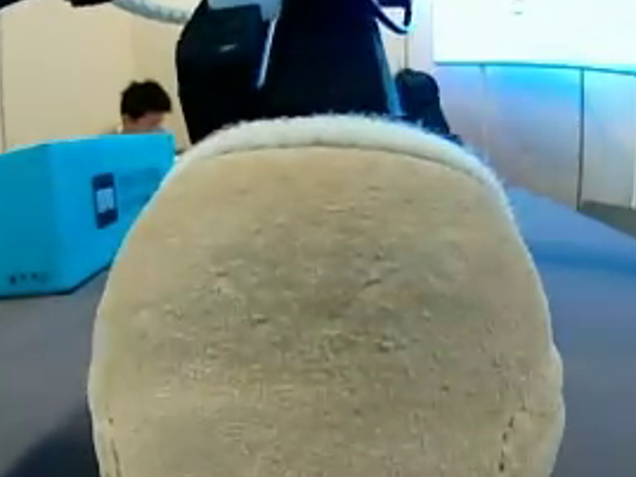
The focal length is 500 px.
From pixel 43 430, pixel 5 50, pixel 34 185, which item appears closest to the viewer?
pixel 43 430

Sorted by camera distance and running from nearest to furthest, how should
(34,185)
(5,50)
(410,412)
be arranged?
(410,412) → (34,185) → (5,50)

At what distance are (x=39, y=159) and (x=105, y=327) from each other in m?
0.40

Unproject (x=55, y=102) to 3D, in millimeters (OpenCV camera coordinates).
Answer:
(-1362, -769, 2316)

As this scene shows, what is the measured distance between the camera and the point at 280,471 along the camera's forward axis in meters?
0.06

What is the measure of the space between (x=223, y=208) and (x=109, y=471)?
4.3 centimetres

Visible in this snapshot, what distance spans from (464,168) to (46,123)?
272.1cm

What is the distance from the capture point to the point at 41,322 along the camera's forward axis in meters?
0.35

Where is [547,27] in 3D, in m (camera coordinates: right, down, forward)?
(0.872, -0.877, 1.710)

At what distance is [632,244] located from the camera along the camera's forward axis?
548mm

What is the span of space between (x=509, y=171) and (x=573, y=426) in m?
2.08

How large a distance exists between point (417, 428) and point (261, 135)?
4.5 cm

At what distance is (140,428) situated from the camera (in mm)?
64

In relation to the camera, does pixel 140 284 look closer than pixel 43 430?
Yes

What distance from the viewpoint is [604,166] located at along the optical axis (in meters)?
1.91

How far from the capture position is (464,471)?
0.198ft

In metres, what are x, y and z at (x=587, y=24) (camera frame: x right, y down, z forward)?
(1.010, -0.885, 1.623)

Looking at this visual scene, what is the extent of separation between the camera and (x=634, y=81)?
1773mm

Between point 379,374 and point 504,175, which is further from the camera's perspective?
point 504,175

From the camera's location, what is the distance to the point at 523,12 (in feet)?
5.73

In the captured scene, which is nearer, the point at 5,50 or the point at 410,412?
the point at 410,412

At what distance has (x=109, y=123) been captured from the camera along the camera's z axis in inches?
100.89

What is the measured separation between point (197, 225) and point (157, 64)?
2.84 meters
